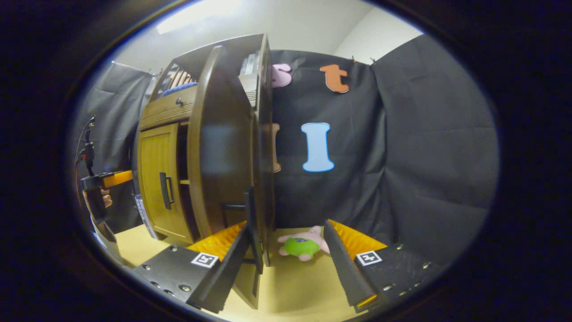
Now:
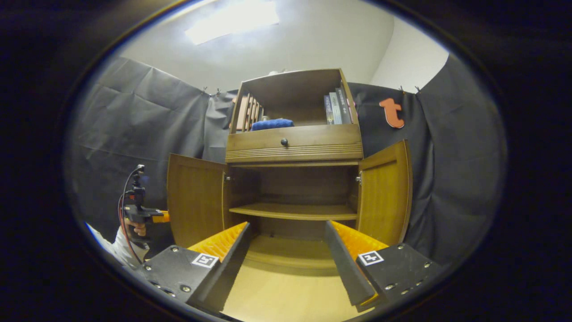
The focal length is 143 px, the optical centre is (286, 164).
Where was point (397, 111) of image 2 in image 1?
[342, 76]
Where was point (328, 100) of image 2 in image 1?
[246, 61]
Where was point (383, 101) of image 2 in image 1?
[325, 67]
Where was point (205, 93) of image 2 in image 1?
[149, 74]
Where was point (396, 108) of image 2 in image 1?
[341, 73]
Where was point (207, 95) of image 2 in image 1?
[150, 75]
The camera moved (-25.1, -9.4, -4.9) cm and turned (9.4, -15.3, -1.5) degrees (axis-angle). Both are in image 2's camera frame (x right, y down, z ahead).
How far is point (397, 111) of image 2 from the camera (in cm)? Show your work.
In image 1: (342, 76)
Lens distortion: too large to triangulate
Estimated depth ≈ 80.6 cm
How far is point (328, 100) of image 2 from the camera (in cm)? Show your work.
In image 1: (246, 61)
Lens distortion: too large to triangulate
Estimated depth ≈ 66.9 cm
